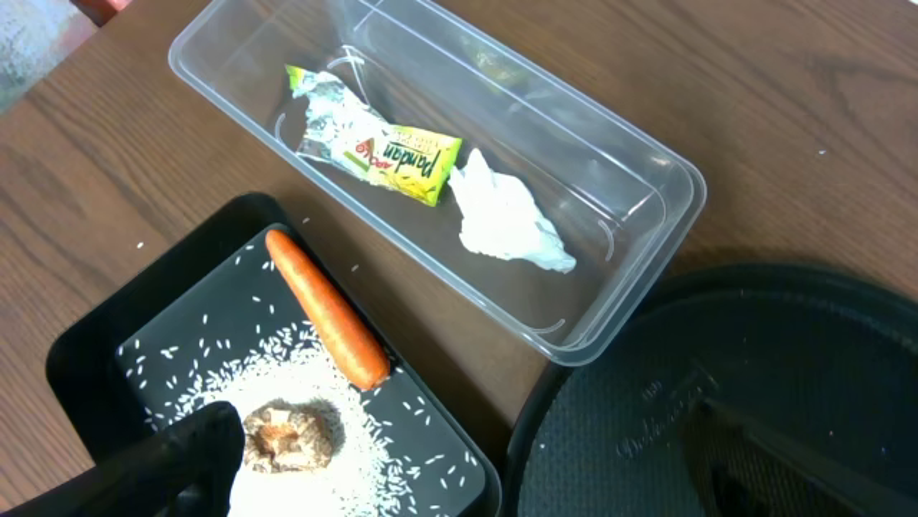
To place the carrot at the white tissue, the robot would have to move it horizontally to the right in the image.
Relative to the yellow-green wrapper, the shallow black tray at (86, 343) is on the left in the image.
The yellow-green wrapper is the target; the vertical direction the carrot needs to travel in the image is up.
In image terms, the vertical direction the shallow black tray at (86, 343) must move to reach the yellow-green wrapper is up.
Sliding the white tissue over to the shallow black tray at (86, 343) would move it in the image in this vertical direction: down.
